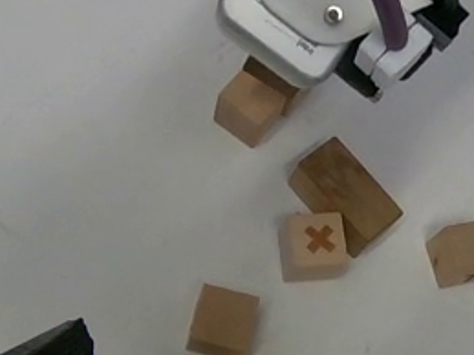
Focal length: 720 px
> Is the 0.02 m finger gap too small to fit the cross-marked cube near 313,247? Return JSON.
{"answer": true}
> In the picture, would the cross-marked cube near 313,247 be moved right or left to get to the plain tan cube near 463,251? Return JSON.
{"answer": "right"}
